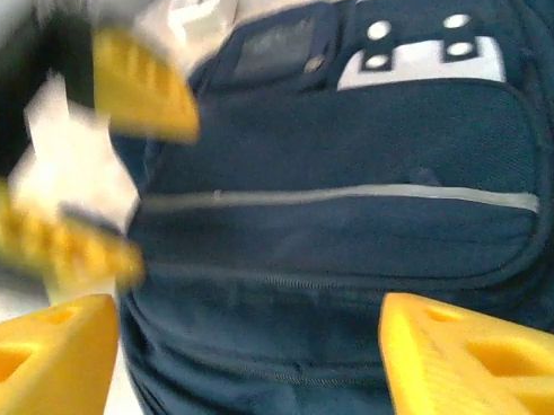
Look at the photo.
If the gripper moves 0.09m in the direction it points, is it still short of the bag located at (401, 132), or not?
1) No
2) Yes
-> 2)
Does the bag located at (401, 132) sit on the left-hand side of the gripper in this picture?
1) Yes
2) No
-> 2)
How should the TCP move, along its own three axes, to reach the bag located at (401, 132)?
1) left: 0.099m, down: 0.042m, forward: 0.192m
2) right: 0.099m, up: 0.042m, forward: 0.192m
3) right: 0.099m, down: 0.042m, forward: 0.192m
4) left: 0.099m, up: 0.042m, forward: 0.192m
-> 3)
